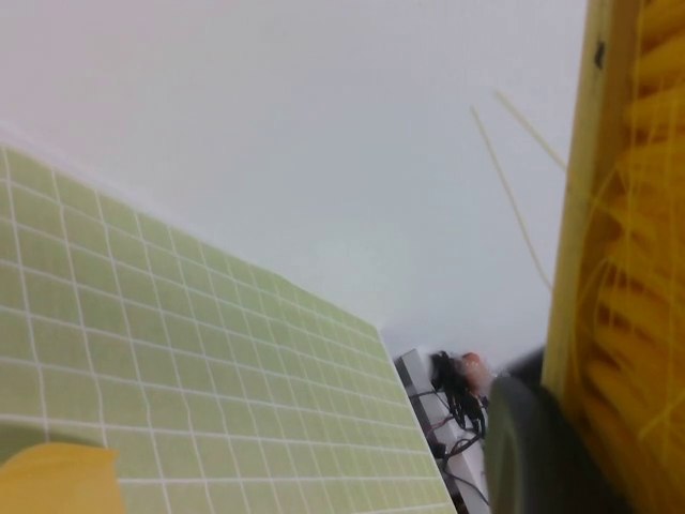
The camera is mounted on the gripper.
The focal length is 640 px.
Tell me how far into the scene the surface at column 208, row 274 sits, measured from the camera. 70.5 cm
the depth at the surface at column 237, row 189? 70.3 cm
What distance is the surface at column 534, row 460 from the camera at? 9.1 cm
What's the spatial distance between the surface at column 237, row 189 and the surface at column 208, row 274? 9.9 cm
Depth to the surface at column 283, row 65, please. 58.9 cm
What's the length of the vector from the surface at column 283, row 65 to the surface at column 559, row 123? 38.7 cm
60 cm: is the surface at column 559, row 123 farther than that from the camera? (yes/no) yes
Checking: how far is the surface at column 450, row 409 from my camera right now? 114.9 cm
